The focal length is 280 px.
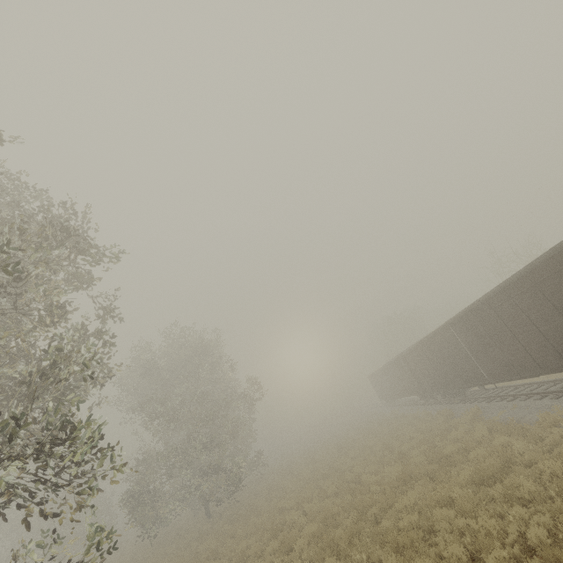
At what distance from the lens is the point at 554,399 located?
11.9 meters

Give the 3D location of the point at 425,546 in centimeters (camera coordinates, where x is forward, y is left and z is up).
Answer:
(712, -364, -671)

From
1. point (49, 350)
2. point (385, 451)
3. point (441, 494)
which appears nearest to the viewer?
point (49, 350)

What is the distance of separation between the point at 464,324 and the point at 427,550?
10983 millimetres

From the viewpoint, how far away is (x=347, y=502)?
11.8 m

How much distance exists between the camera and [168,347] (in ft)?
86.9

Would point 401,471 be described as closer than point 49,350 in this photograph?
No

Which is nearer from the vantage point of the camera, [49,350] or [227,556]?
[49,350]

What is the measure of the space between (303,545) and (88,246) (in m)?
12.7

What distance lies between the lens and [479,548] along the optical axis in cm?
641

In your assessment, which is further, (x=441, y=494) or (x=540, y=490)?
(x=441, y=494)

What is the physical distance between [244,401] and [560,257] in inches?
1006

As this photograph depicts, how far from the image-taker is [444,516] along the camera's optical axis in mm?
7723

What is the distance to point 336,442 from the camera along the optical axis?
32094 millimetres

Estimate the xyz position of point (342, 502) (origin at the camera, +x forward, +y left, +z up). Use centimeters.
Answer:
(1178, -256, -926)

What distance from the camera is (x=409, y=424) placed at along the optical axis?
21859mm

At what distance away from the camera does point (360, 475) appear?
1580 cm

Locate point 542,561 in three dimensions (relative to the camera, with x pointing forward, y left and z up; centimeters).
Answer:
(547, -507, -544)

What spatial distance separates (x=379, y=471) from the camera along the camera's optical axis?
48.2ft

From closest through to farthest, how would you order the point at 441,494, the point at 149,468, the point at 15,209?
the point at 441,494 → the point at 15,209 → the point at 149,468

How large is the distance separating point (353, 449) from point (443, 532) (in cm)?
1564
